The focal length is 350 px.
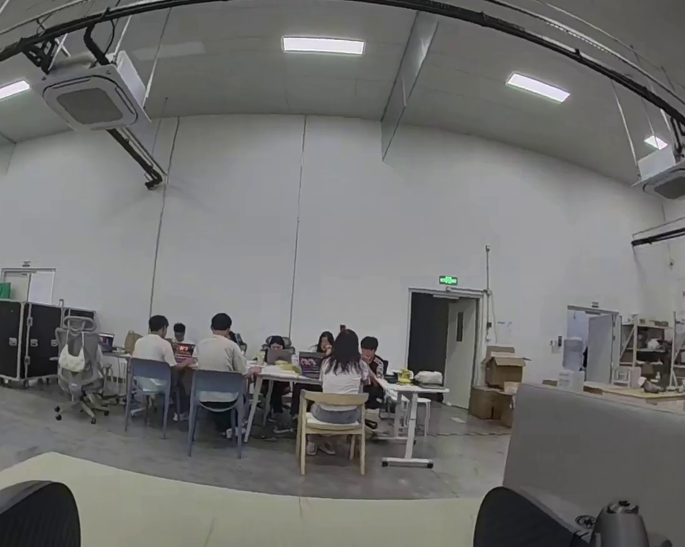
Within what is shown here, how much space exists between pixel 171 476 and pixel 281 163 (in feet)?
18.977

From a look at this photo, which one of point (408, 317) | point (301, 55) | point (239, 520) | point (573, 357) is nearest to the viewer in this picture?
point (239, 520)

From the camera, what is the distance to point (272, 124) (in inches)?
265.91

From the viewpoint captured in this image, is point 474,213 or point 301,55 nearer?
point 301,55

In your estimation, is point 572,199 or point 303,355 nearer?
point 303,355

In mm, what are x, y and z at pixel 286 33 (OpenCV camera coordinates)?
(-677, -3700, 4636)

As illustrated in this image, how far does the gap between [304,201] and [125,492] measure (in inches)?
234.67

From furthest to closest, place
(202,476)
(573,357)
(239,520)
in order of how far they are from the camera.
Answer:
(573,357) → (202,476) → (239,520)

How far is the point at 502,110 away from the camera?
20.411 feet

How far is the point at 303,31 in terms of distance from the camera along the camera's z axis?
4.614m

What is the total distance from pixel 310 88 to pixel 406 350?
5.079 meters

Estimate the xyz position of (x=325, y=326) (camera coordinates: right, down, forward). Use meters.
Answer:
(-0.298, 0.924, 6.149)

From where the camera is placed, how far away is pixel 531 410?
1.186 metres

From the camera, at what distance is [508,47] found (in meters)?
4.523

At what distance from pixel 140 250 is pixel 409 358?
5.679 m

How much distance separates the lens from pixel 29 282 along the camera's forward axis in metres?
5.568

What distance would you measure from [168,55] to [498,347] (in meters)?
7.824

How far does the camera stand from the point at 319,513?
3.556 feet

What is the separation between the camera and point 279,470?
260.8 cm

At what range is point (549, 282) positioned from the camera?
22.665 feet

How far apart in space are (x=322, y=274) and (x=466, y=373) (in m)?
3.461

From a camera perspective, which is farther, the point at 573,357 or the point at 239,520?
the point at 573,357

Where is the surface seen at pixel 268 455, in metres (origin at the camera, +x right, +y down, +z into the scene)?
(-0.658, 1.697, 2.965)
